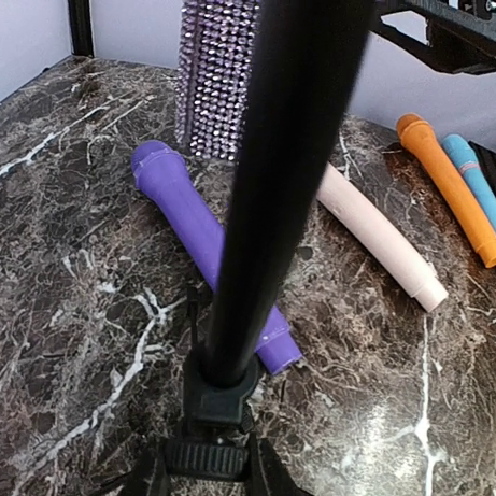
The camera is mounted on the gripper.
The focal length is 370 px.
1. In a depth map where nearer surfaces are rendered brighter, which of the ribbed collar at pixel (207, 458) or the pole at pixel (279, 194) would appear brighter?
The pole
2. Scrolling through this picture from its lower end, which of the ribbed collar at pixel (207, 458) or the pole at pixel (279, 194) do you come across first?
The ribbed collar
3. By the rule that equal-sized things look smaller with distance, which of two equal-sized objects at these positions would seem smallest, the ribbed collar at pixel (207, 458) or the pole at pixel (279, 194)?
The ribbed collar
